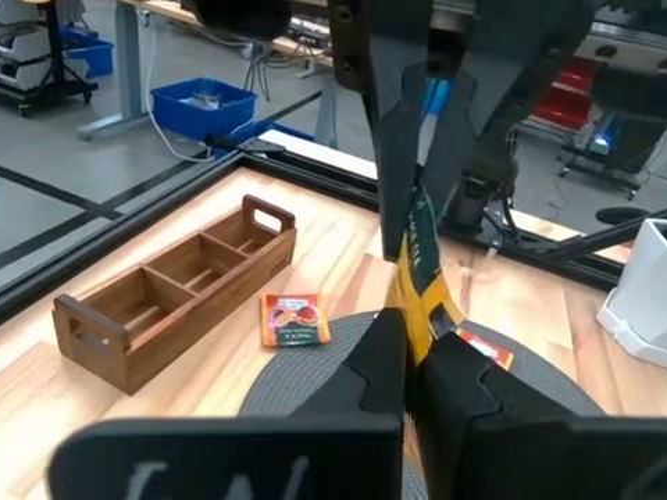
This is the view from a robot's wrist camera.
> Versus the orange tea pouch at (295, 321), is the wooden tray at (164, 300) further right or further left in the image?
Left.
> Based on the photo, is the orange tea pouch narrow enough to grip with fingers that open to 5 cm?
No.
